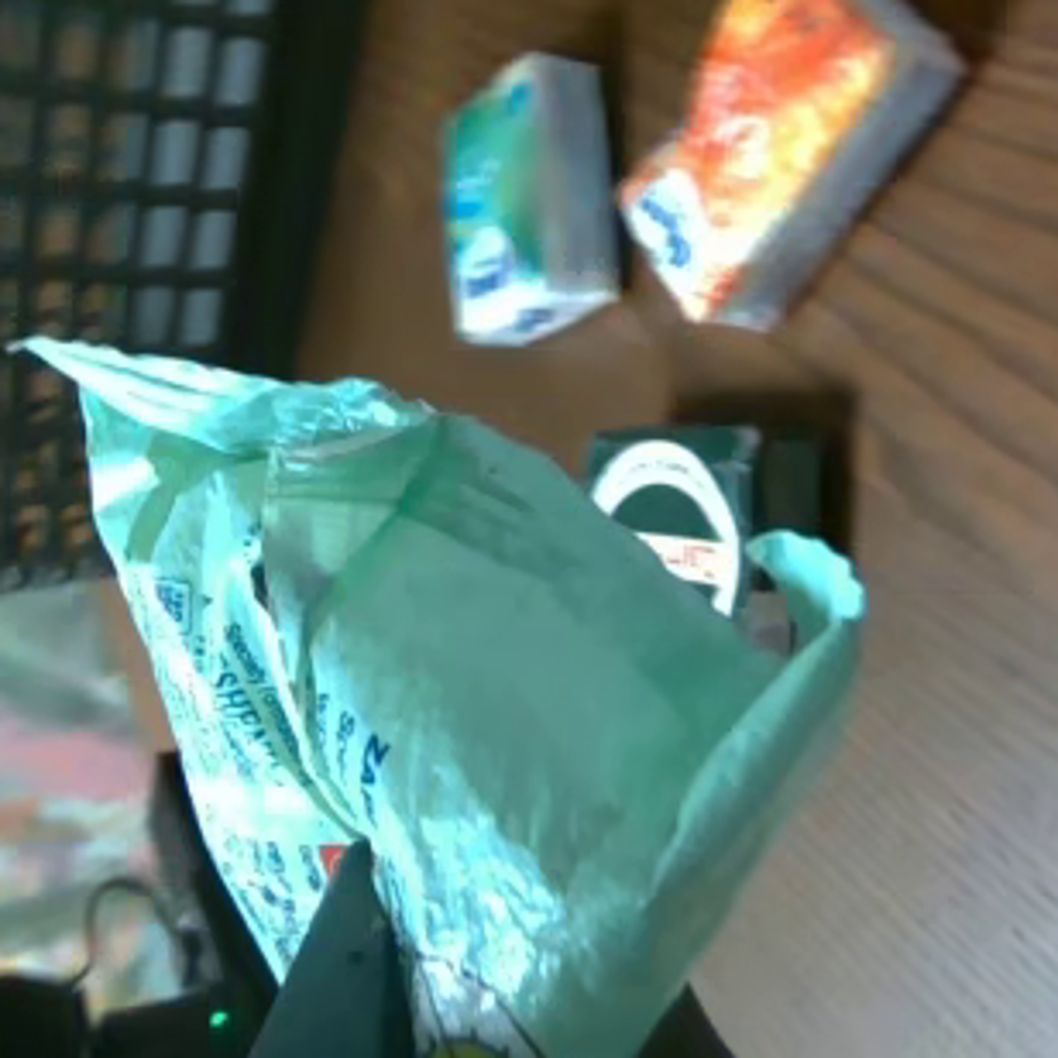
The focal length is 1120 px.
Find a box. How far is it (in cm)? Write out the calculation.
Position in the image: (530, 221)
Edges: (517, 60), (539, 338)
Apparent span = √((539 - 517)² + (338 - 60)²) = 279 px
Actual span ≈ 8.0 cm
Distance from the camera = focal length × actual span / apparent span = 1120 × 8.0 / 279 = 32.1 cm
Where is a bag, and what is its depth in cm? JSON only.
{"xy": [462, 692], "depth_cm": 8.5}
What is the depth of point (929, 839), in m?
0.24
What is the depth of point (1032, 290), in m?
0.22
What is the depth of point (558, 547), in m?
0.10
